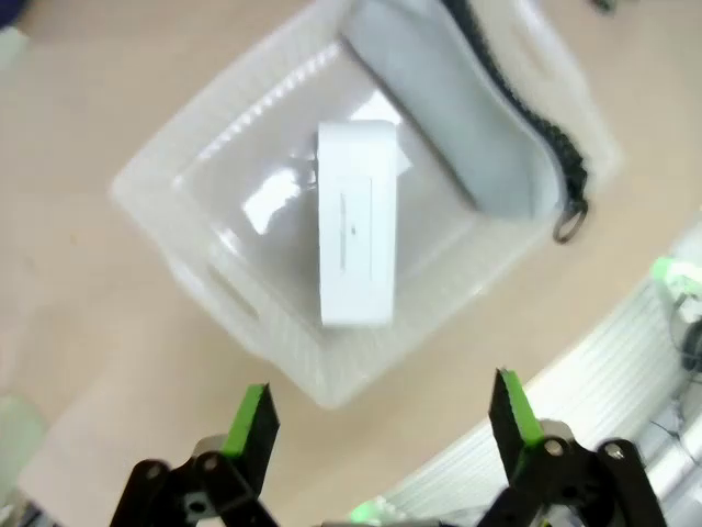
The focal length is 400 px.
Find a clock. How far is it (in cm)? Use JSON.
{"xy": [357, 219], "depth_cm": 23.1}
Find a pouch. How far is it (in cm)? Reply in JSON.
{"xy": [460, 120], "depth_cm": 24.5}
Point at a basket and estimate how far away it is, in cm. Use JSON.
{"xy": [165, 208], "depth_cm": 25.2}
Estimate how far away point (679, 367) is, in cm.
64.8
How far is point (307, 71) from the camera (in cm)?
27.2
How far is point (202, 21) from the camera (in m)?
0.25
